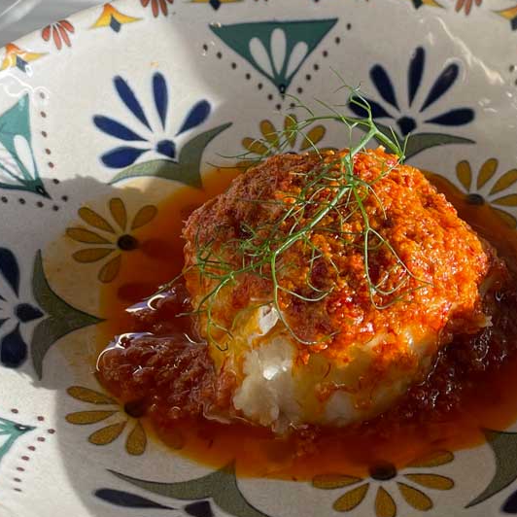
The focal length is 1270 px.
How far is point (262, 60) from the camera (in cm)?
35.6
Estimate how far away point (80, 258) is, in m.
0.334
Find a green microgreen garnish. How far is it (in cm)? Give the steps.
Location: (307, 221)
Edge pixels: (210, 340), (387, 129)
Apparent size = sqrt((387 - 210)^2 + (340 - 129)^2) = 275 px
Actual size ≈ 6.5 cm
Distance = focal length * actual size / apparent size = 1270 * 6.5 / 275 = 30.0 cm
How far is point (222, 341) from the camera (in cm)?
30.9
